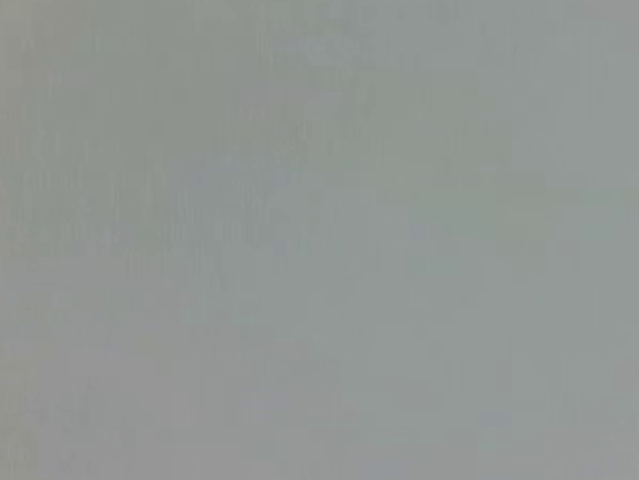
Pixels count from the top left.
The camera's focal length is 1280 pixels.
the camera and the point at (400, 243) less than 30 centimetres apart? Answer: no
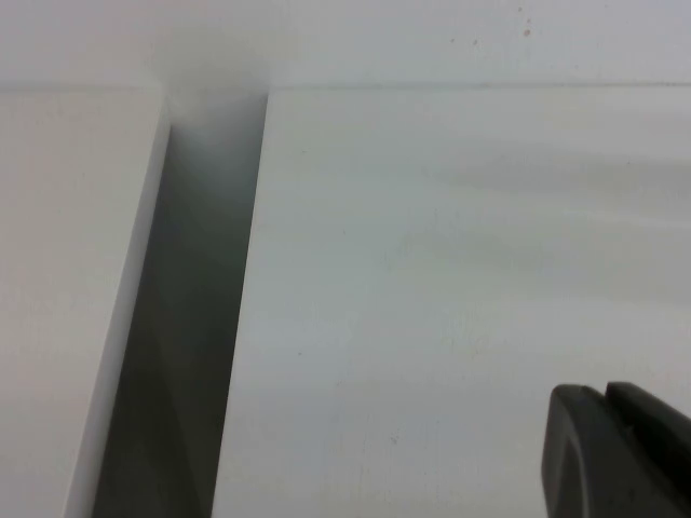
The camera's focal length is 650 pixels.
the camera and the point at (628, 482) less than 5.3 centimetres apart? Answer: no
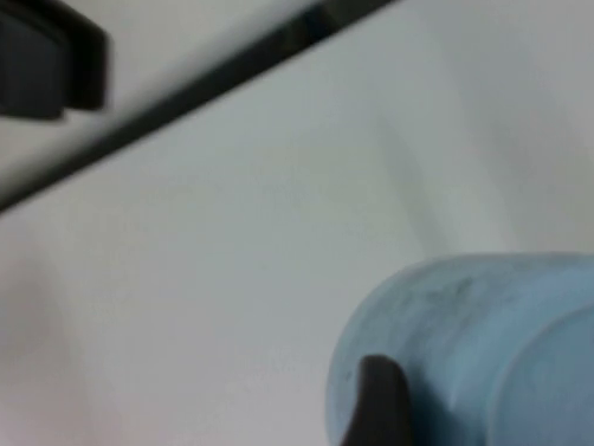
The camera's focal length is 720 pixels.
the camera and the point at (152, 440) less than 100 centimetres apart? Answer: yes
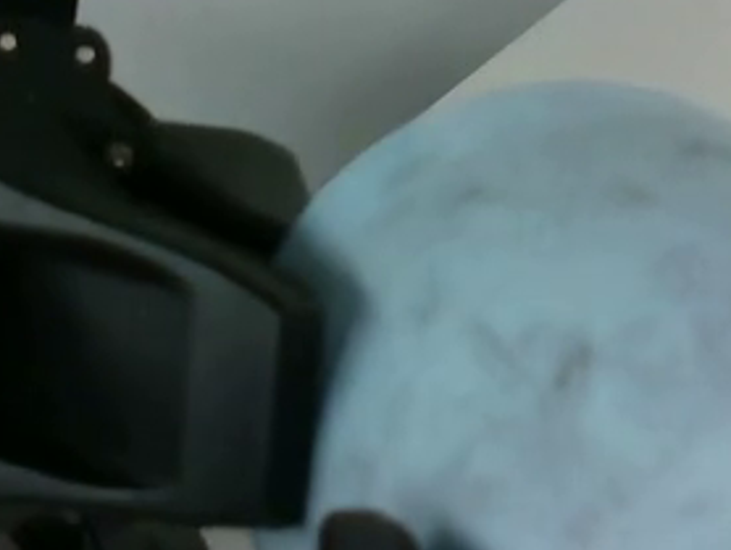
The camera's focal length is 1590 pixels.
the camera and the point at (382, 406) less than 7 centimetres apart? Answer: no
